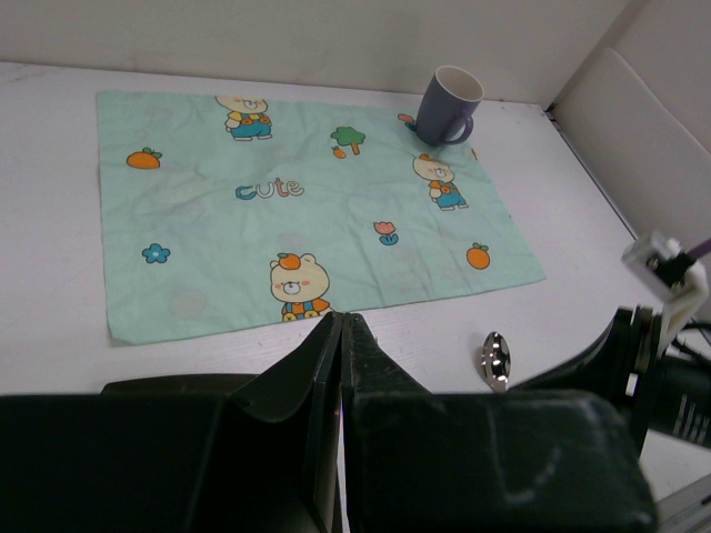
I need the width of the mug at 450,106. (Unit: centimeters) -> 7.8 cm
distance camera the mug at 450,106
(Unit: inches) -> 25.0 in
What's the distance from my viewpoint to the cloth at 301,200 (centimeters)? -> 55.7 cm
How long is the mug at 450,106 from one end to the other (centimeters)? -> 12.0 cm
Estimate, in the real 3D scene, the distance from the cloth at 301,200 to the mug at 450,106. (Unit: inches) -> 10.6 in
